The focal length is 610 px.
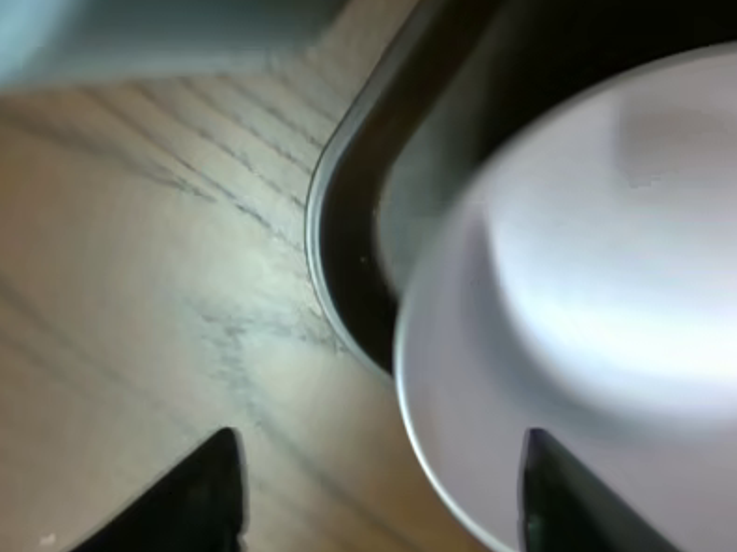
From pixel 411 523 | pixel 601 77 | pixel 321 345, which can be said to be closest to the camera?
pixel 601 77

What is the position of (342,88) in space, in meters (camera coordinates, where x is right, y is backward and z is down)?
(-0.006, -0.150, -0.047)

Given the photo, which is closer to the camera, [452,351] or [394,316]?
[452,351]

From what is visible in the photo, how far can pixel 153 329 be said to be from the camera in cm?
18.7

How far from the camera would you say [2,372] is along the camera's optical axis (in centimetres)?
20.3

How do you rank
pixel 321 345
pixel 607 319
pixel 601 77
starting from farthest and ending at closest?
pixel 321 345
pixel 607 319
pixel 601 77

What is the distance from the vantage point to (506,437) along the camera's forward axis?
154 millimetres

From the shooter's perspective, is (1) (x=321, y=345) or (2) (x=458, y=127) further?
(1) (x=321, y=345)

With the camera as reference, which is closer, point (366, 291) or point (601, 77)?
point (601, 77)

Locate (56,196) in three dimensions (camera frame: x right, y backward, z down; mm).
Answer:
(-89, -173, -23)

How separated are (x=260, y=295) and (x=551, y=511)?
0.379 feet

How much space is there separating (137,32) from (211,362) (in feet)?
0.437

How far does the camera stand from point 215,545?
0.269 feet

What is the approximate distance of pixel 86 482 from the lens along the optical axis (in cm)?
21.8

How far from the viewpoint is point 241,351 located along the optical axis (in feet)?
0.610

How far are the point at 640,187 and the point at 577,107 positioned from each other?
25 millimetres

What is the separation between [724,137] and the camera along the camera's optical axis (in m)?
0.133

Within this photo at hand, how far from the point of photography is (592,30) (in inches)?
5.26

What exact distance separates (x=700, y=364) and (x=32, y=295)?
0.641 feet

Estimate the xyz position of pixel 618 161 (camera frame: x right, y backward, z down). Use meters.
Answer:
(0.059, -0.140, -0.027)

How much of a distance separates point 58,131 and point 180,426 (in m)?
0.099

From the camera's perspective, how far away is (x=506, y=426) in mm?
156

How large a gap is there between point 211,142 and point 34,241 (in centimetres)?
6.6
